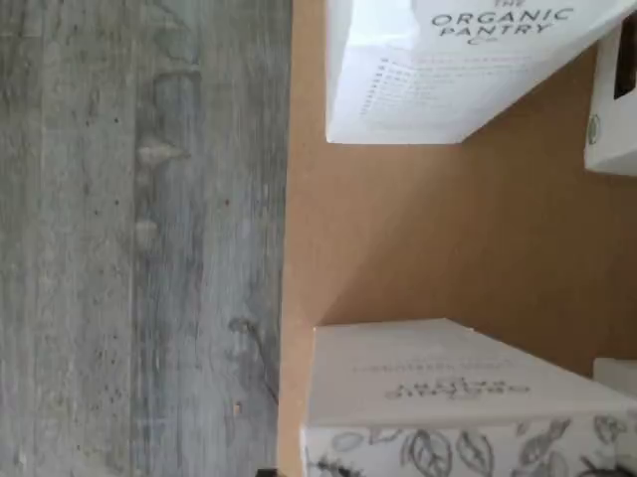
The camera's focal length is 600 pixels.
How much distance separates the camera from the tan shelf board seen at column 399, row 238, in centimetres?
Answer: 29.4 cm
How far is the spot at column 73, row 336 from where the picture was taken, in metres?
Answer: 0.356 m
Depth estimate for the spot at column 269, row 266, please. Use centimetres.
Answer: 36.3 cm
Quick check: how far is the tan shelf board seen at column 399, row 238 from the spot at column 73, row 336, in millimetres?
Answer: 203 mm
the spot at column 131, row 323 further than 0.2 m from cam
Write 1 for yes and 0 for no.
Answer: 1
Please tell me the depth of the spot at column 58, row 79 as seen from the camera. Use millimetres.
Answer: 356 mm
